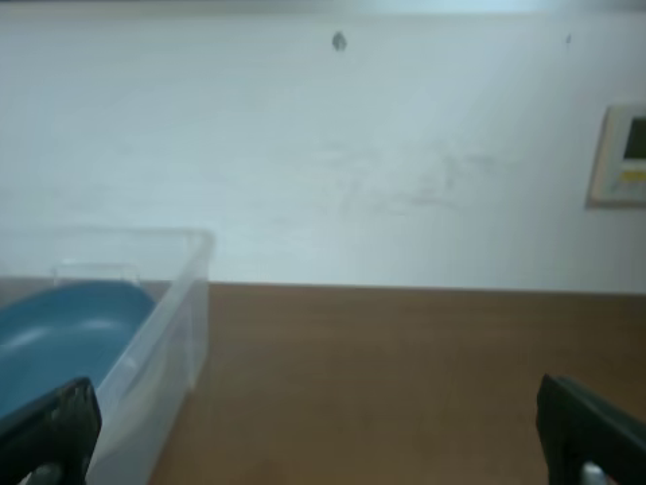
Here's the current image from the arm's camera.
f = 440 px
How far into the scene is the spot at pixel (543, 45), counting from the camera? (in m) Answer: 0.525 m
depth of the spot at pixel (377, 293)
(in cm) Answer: 63.4 cm
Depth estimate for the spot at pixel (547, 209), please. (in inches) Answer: 23.5 in
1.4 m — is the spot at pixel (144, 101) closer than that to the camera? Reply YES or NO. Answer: YES
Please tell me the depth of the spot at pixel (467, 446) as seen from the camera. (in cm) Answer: 36.6 cm
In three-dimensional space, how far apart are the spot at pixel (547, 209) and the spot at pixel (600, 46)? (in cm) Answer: 20.4 cm
